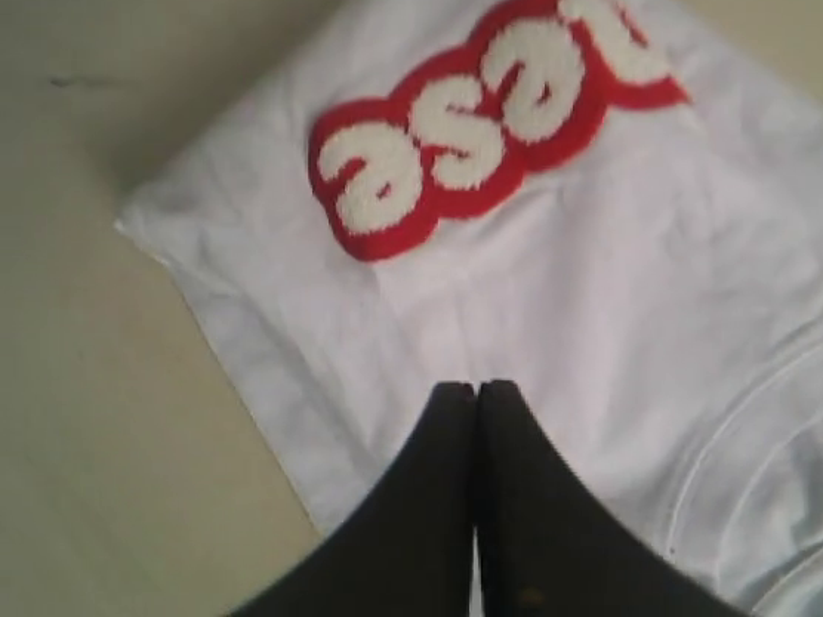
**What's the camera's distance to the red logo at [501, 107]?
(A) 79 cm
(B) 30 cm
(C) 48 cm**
(B)

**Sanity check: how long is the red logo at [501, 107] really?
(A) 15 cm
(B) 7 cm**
(A)

